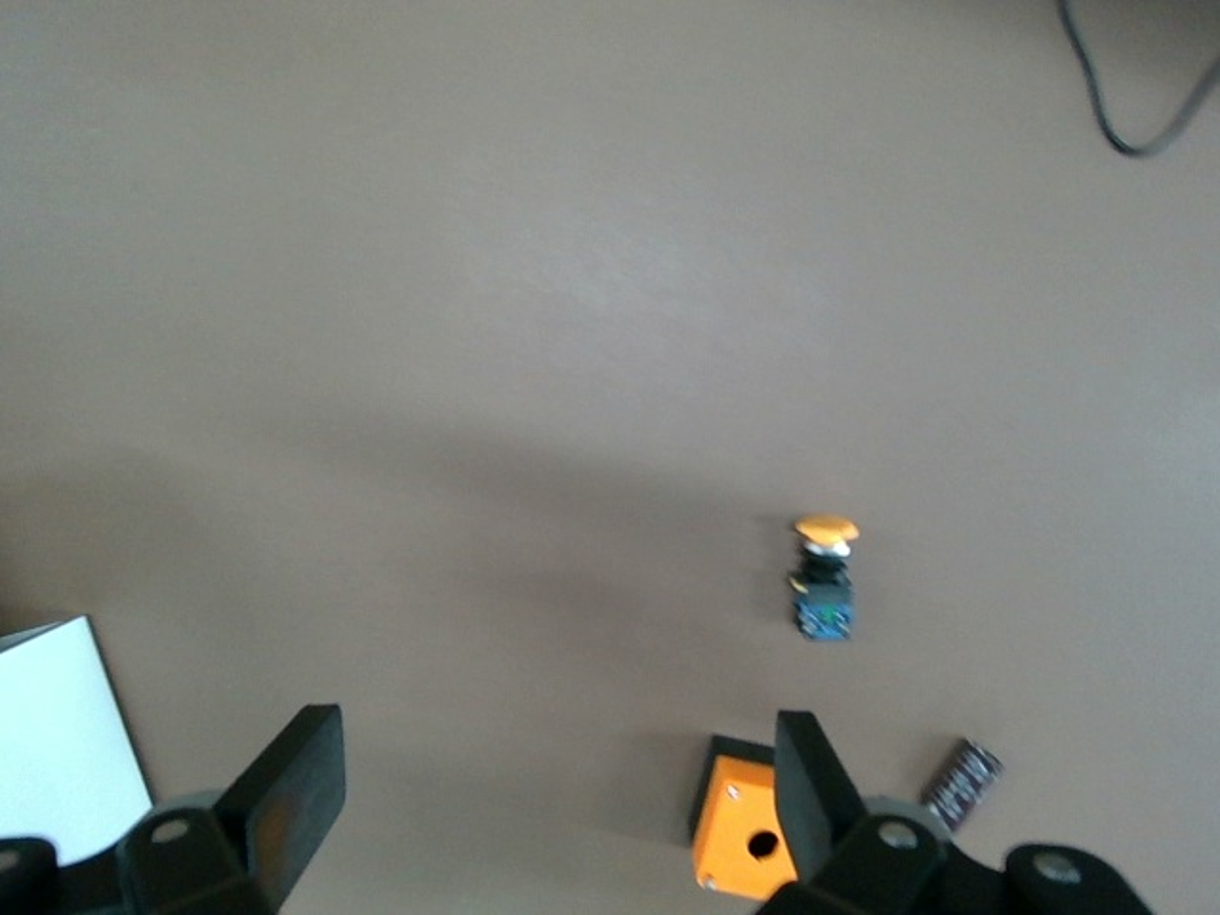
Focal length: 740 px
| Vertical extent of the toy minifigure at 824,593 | 0.03 metres |
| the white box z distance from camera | 0.48 metres |
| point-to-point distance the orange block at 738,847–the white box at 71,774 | 0.44 metres |
